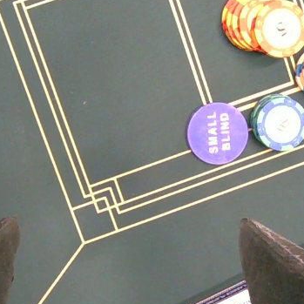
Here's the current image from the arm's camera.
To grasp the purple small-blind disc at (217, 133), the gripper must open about 4.8 centimetres.
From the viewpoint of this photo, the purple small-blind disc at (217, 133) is 28.5 centimetres away.
